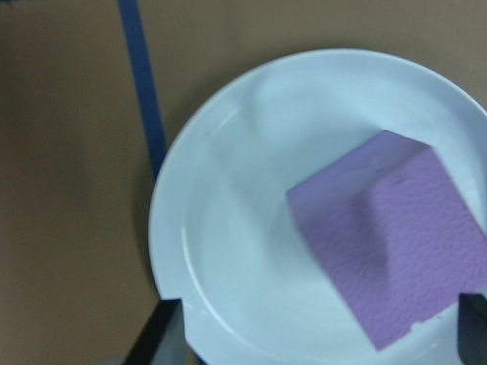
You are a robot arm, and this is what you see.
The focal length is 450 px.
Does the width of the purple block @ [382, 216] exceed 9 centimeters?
no
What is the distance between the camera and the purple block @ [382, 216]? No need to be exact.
18 centimeters.
